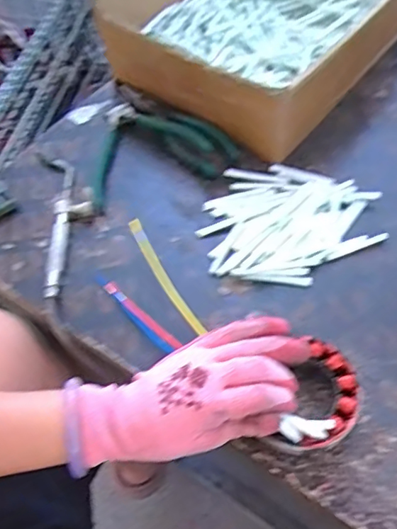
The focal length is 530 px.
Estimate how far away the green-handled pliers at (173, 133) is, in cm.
53.7
